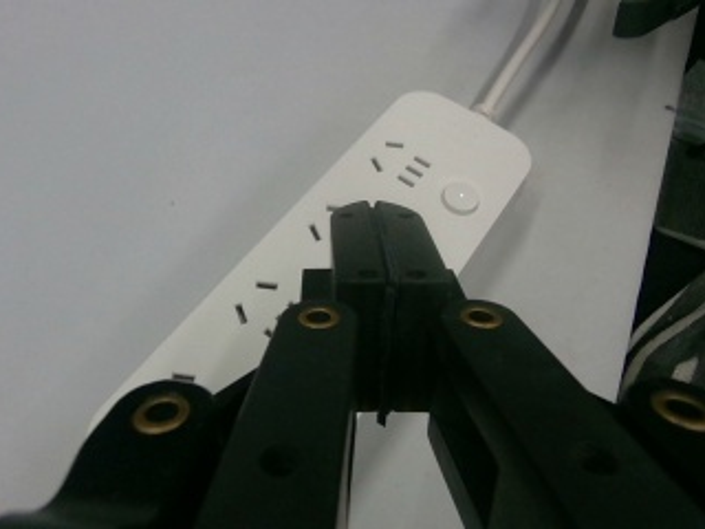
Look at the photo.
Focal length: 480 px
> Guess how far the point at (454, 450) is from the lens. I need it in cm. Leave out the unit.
7.6
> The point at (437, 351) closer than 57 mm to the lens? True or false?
false
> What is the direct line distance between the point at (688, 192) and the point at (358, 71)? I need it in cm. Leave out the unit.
117.0
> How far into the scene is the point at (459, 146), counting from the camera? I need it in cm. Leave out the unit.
20.9
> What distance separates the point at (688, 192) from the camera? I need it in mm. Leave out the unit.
1138
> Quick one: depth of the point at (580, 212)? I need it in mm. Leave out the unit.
237
